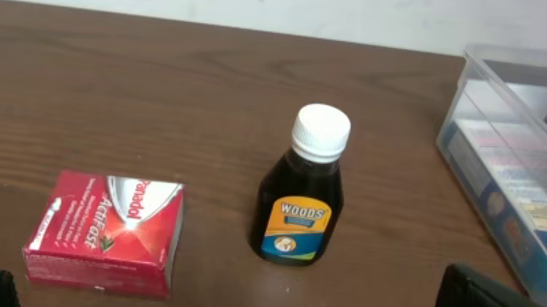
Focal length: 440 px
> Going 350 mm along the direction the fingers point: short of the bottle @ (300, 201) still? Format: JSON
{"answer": false}
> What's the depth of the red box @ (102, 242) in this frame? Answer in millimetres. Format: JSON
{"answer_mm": 261}
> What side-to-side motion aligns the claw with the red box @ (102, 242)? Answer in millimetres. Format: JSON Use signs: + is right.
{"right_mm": -67}
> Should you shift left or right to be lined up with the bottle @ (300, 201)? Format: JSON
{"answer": "right"}
